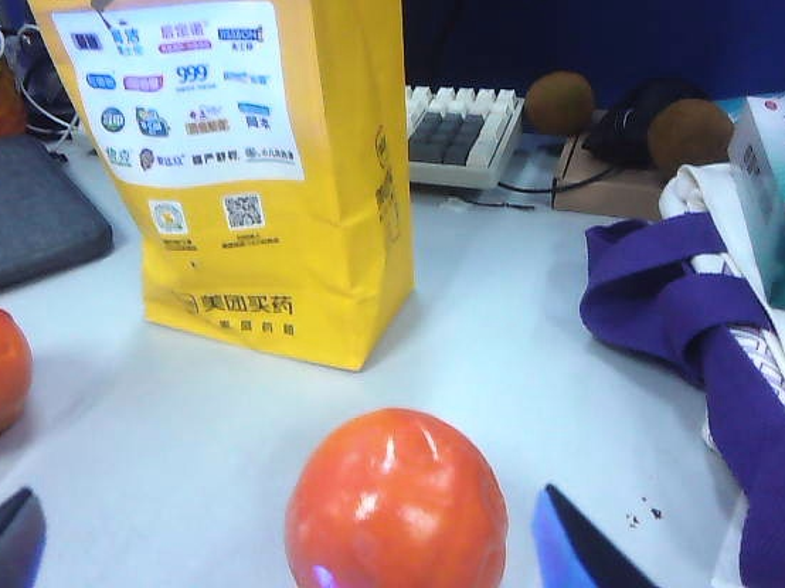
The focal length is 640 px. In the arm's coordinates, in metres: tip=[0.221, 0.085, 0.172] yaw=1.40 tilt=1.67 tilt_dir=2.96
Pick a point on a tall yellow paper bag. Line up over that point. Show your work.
Tall yellow paper bag: at (261, 121)
Spot straight below the gripper: below the image
Offset right in the image ≈ -0.037 m
Offset up in the image ≈ 0.226 m
Image right, in the arm's axes = (cos(yaw), sin(yaw)) = (cos(1.40), sin(1.40)) = (0.170, 0.985)
Image up, in the arm's axes = (-sin(yaw), cos(yaw)) = (-0.985, 0.170)
Move = offset right × image right + offset up × image up = -0.037 × (0.170, 0.985) + 0.226 × (-0.985, 0.170) = (-0.229, 0.002) m
Goal = tip + move = (0.221, 0.085) + (-0.229, 0.002) = (-0.008, 0.087) m
Length of the move = √((-0.229)² + 0.002²) = 0.229 m
Lined up to begin with (within 0.02 m)? 0.229 ≥ 0.02, so no
